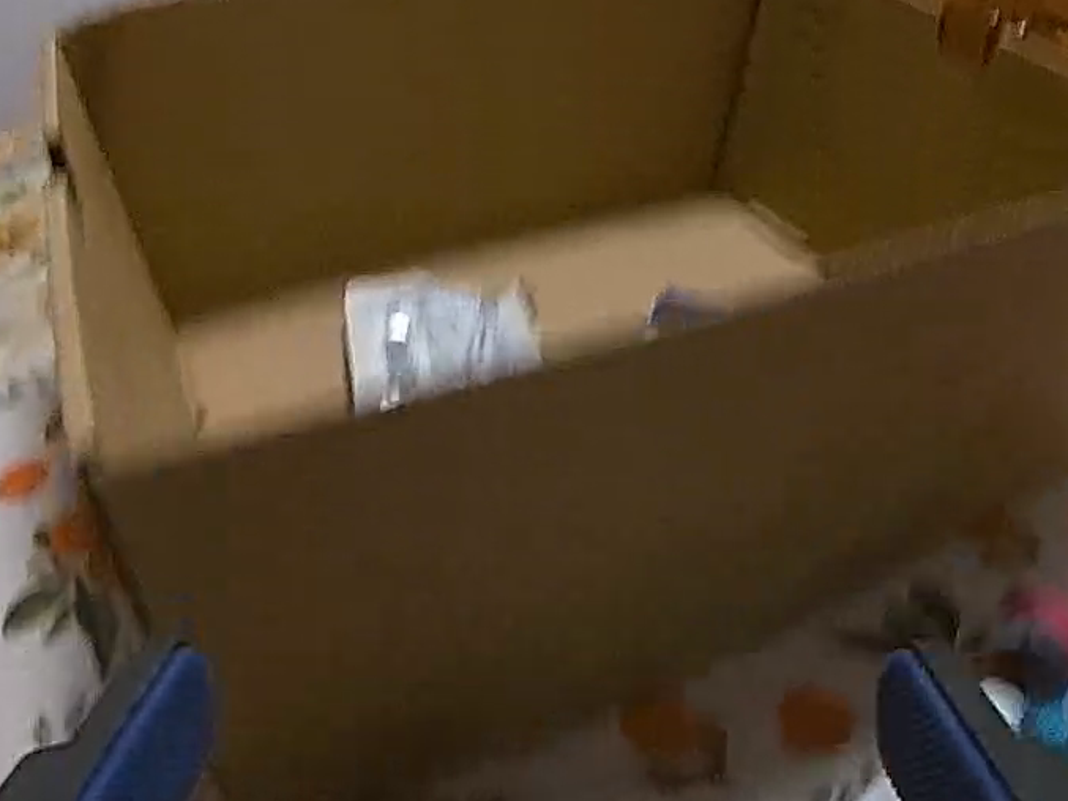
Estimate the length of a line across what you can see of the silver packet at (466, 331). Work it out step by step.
Actual size ≈ 6.6 cm
Opposite edges: (343, 350), (535, 322)
Size in pixels = √((535 − 343)² + (350 − 322)²) = 194 px
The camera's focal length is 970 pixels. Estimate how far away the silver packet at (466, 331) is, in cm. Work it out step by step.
Depth = focal length × actual size / size in pixels = 970 × 6.6 / 194 = 33.0 cm
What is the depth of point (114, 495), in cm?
12.3
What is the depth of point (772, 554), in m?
0.221
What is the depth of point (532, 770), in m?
0.220
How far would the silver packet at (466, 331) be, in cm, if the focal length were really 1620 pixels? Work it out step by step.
Depth = focal length × actual size / size in pixels = 1620 × 6.6 / 194 = 55.1 cm
